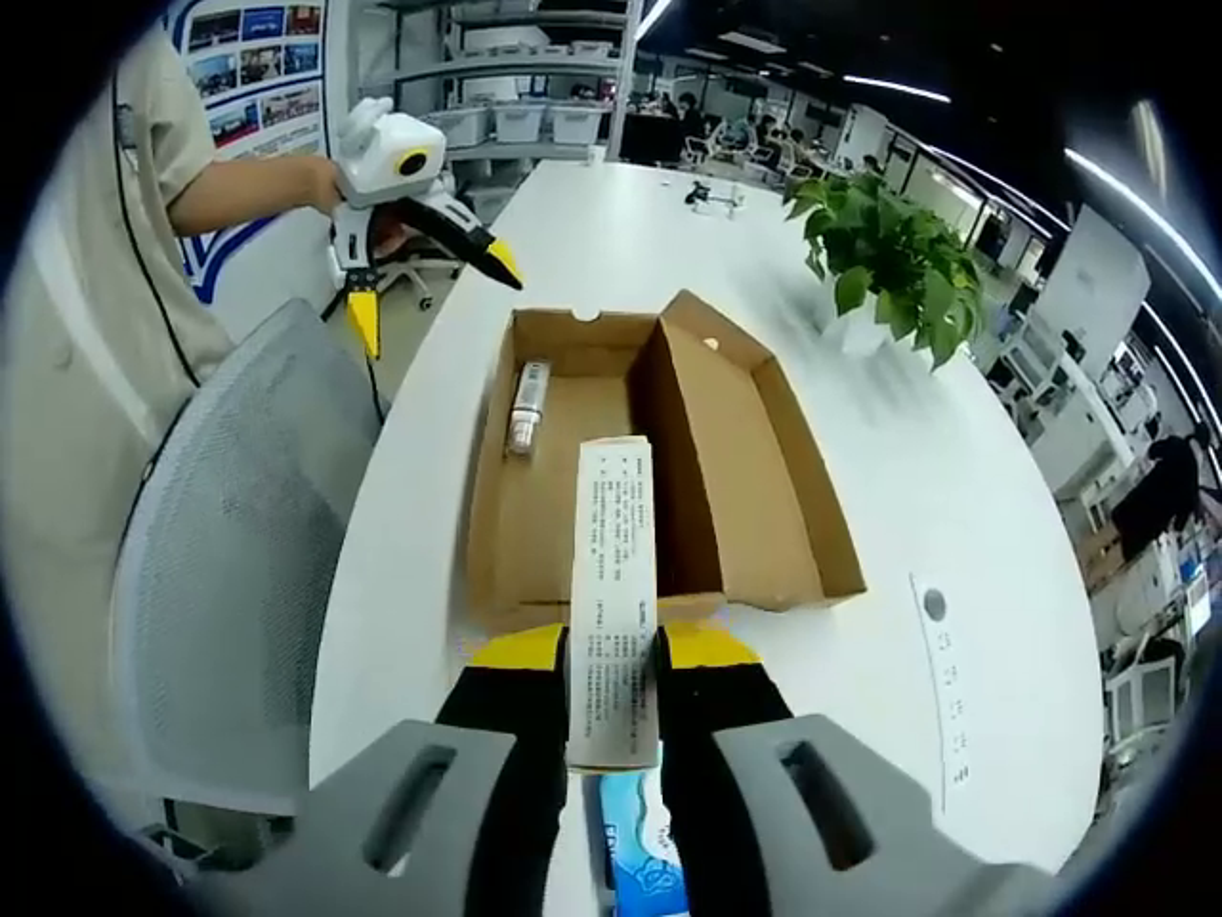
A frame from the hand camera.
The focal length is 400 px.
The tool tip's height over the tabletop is 17.5cm.
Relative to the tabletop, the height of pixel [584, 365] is 2.1cm.
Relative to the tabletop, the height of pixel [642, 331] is 7.0cm.
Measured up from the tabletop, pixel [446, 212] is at 20.2cm.
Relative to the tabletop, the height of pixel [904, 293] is 16.1cm.
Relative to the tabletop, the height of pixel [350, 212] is 23.1cm.
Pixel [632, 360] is 3.0cm above the tabletop.
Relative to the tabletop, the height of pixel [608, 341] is 5.5cm.
